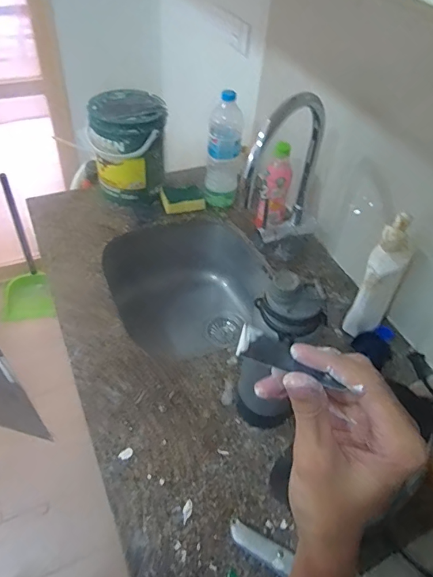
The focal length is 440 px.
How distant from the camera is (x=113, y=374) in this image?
2.458 ft

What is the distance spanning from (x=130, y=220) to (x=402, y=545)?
2.729 ft

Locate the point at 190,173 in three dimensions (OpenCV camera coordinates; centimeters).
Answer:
(-7.0, -31.3, 119.3)

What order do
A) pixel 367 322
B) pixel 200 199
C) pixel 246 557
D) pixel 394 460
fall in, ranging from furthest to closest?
pixel 200 199, pixel 367 322, pixel 246 557, pixel 394 460

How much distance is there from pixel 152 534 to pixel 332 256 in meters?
0.674

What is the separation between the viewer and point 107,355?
77.6 cm

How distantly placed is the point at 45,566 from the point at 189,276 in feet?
3.222

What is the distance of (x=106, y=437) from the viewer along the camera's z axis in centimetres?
66.9

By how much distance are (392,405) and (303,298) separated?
28.4 centimetres

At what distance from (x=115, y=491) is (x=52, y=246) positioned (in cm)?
53.7

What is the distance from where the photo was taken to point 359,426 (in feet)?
0.902

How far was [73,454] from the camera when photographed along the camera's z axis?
1.480m

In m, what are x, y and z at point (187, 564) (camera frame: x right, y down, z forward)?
(-0.037, 0.354, 0.563)

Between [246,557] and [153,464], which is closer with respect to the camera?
[246,557]

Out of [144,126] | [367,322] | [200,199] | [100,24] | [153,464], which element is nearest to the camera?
[153,464]

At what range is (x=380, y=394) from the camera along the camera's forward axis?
235mm

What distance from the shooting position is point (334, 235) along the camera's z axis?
3.259 ft

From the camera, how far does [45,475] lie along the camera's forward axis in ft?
4.746

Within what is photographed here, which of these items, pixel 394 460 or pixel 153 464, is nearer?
pixel 394 460

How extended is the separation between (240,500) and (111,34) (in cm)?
146.5

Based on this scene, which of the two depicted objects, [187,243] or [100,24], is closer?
[187,243]

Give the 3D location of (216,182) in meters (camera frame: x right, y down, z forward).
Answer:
(-0.001, -0.257, 1.064)

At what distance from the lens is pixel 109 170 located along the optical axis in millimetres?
1017
